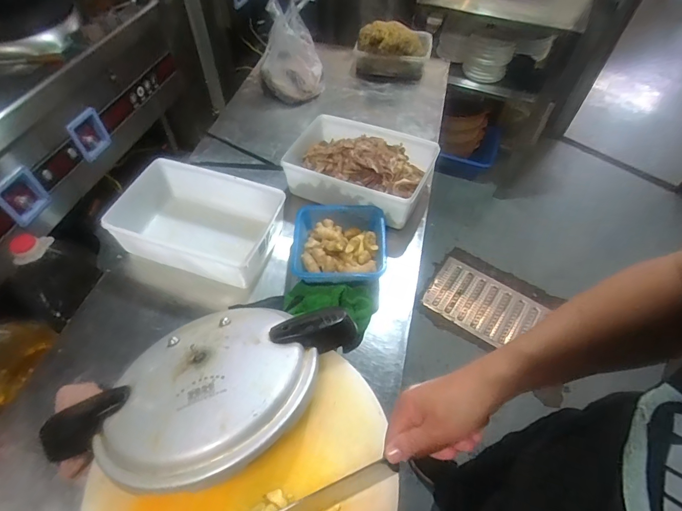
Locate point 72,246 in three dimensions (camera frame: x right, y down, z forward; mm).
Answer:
(-917, -31, 1280)

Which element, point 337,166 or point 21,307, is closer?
point 337,166

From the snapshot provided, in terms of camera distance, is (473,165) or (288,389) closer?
(288,389)

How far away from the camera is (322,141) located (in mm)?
968

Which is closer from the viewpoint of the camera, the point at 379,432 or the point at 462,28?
the point at 379,432

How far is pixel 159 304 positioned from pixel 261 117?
0.622 m

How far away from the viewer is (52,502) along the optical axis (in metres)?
0.514

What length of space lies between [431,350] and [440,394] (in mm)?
1238

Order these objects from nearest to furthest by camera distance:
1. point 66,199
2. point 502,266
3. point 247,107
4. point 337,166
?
point 337,166 < point 247,107 < point 66,199 < point 502,266

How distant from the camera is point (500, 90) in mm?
1941

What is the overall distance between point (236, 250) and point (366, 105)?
63.9cm

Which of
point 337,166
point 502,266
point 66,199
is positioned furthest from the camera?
point 502,266

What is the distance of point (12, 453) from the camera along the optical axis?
54.6cm

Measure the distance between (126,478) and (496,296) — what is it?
163.4 cm

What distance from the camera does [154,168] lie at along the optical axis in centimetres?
80.8

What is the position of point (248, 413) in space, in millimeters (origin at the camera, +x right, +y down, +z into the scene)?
(-107, 183, 442)

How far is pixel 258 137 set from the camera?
1028 millimetres

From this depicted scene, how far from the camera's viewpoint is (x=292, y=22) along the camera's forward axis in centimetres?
110.2

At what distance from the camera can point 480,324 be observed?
1669 mm

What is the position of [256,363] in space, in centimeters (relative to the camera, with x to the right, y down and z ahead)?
(-11.1, 14.1, 50.0)

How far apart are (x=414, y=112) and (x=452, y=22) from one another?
0.821 meters

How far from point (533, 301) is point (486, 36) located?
1198 millimetres

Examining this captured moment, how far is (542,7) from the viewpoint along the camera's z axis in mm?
1744
